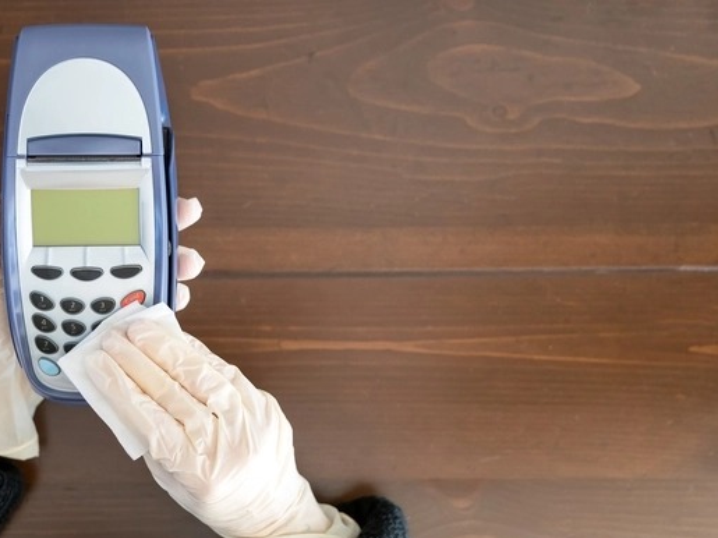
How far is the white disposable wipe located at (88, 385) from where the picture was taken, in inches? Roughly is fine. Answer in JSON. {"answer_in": 27}
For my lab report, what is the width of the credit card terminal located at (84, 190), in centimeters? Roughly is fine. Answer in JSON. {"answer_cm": 9}
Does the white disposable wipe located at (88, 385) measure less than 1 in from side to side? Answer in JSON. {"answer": false}
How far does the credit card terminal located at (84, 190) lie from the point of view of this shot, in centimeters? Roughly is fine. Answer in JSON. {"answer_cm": 67}
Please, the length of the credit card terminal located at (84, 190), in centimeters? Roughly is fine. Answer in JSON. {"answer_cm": 20}
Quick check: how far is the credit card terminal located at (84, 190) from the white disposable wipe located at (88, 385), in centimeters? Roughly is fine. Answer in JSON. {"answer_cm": 10}
